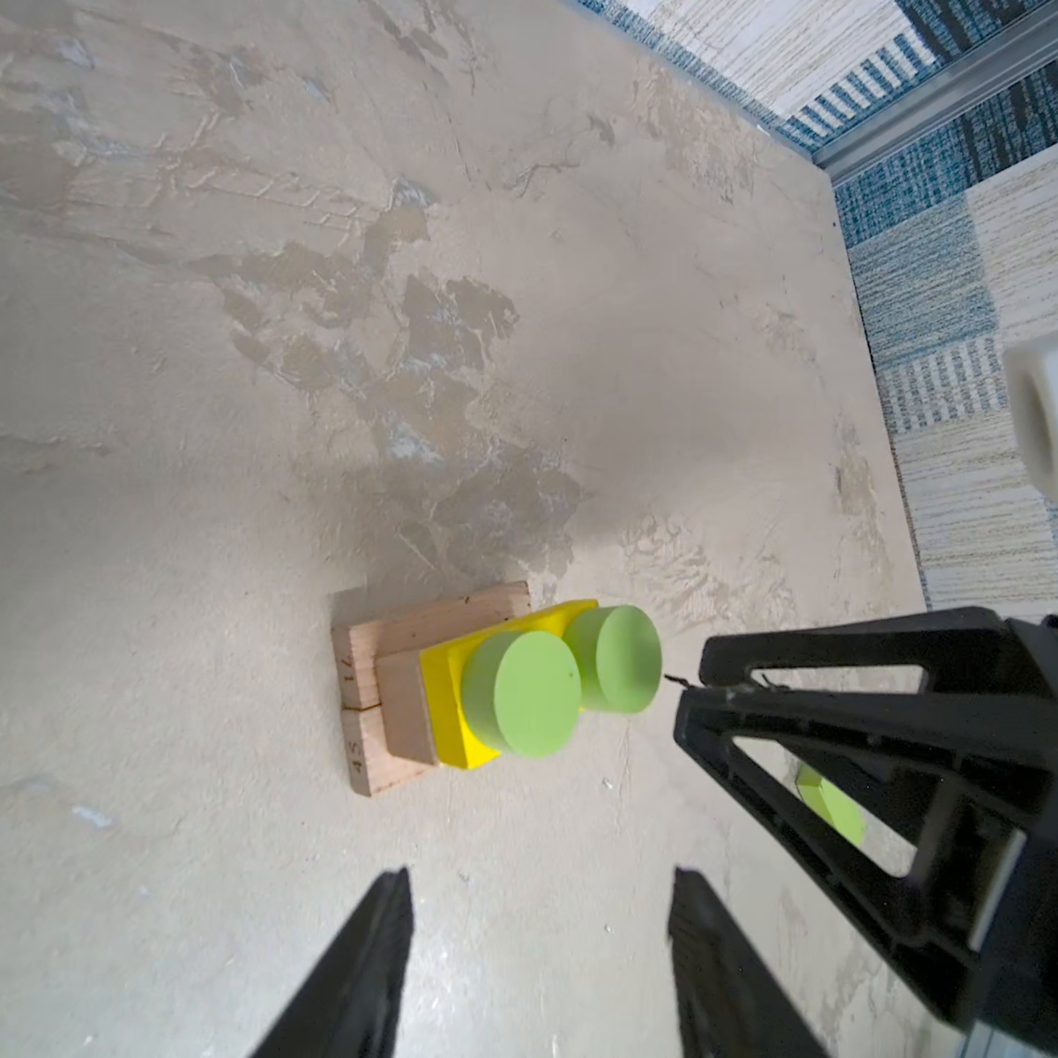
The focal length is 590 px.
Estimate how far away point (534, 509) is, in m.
0.27
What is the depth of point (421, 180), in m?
0.26
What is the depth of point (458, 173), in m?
0.27
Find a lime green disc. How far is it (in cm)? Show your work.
Position in the image: (519, 674)
Edges: (462, 694), (580, 694)
Span in the image = 580 - 462 = 118 px
Real span ~ 3.2 cm
Distance from the camera = focal length * real span / span in the image = 590 * 3.2 / 118 = 16.0 cm
